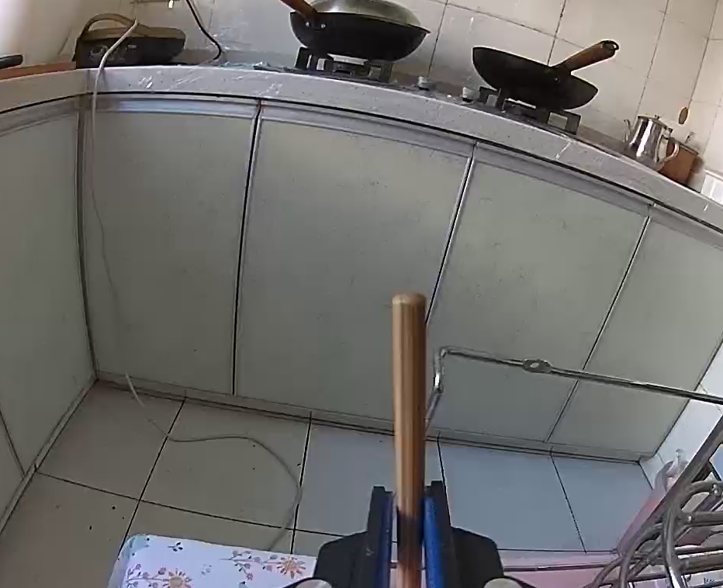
Which of the two, the floral cloth at (188, 583) or the point at (221, 463), is further from the camera?
I think the point at (221, 463).
Which is the far one, the point at (683, 368) or the point at (601, 163)?
The point at (683, 368) lies farther out.
How far away does the point at (543, 536) sit from the point where this was shot, in cm?
93.4 centimetres, roughly.
Please report the distance between the lens and the point at (558, 322). [cm]
Depth: 97.9 centimetres.
Distance, the point at (703, 110) to the floral cloth at (188, 583), in cm?
Close to 168.3 centimetres.
Find the depth of the point at (703, 110). [cm]
Depth: 115.1 centimetres.
How far away does the point at (662, 448) sit from the point where this was shot, in cm?
Somewhere near 111.4 centimetres.
